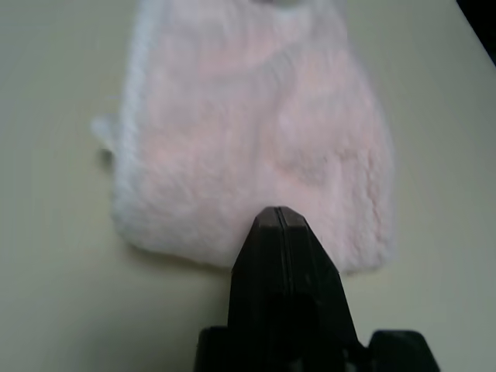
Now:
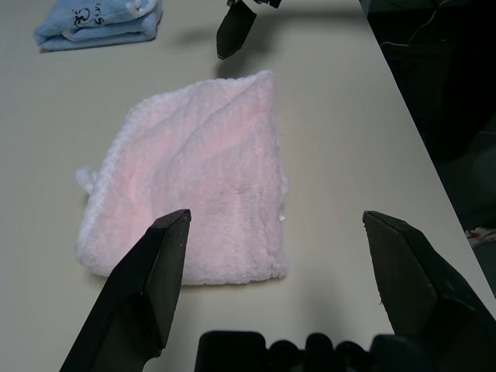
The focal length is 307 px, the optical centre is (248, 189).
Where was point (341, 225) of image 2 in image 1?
[444, 205]
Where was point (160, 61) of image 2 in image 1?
out of view
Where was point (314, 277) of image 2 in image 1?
[424, 268]
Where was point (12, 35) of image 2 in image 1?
out of view
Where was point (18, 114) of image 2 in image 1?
out of view
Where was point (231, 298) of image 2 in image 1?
hidden
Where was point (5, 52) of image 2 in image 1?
out of view
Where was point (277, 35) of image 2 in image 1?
out of view
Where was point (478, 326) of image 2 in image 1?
on the gripper
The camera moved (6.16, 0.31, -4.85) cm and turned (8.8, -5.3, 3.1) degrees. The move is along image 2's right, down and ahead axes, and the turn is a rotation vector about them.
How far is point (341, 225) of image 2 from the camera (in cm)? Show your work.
Same point in image 1: (444, 205)
Lens distortion: small
With the camera's turn undone = (444, 205) rotated by (-8.8, 5.3, -3.1) degrees = (493, 243)
Disparity in x = 493 - 341 = 152 px
Pixels from centre = 493 - 248 = 245 px
Depth = (focal length × move right - pixels from centre × move ahead) / disparity = (307 × 6.16 - 245 × (-4.85)) / 152 = (1891.12 - (-1188.25)) / 152 = 3079.37 / 152 = 20.3 cm
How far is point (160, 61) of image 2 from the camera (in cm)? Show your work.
Same point in image 1: out of view, so can't triangulate
Estimated depth ≈ 37.7 cm
